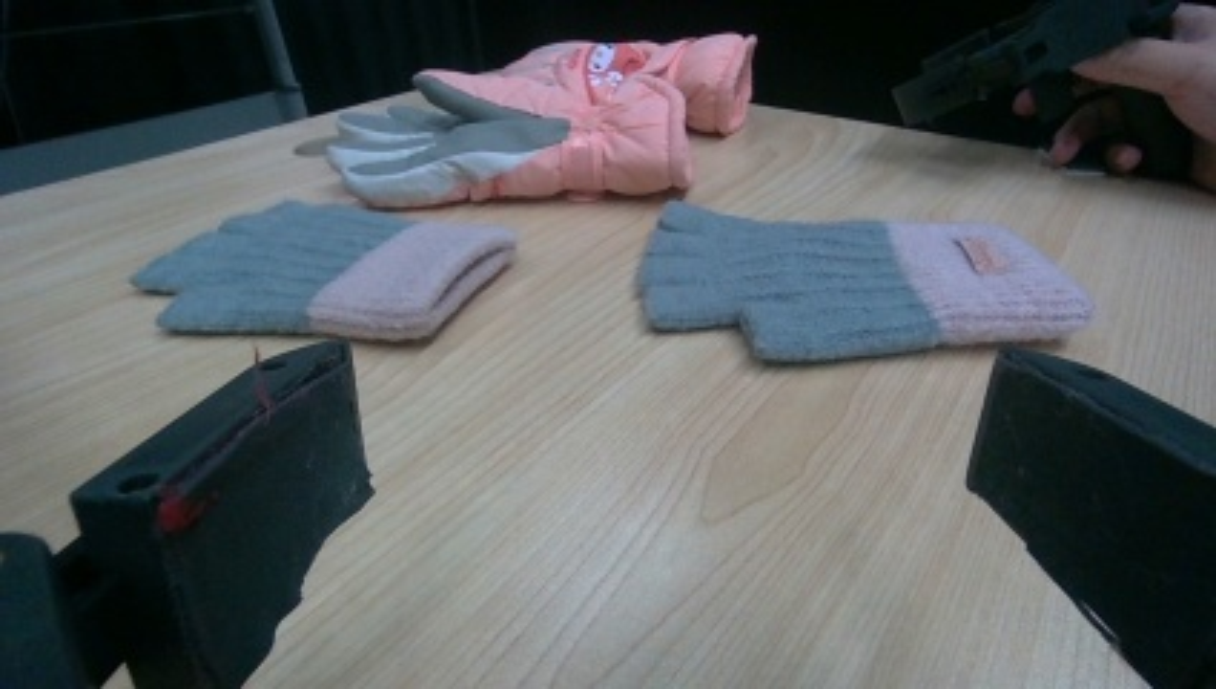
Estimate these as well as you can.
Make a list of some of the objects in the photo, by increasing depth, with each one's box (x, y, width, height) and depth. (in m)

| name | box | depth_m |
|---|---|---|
| gray and pink knit glove | [640, 201, 453, 161] | 0.236 |
| gray and pink knit glove | [132, 201, 384, 141] | 0.265 |

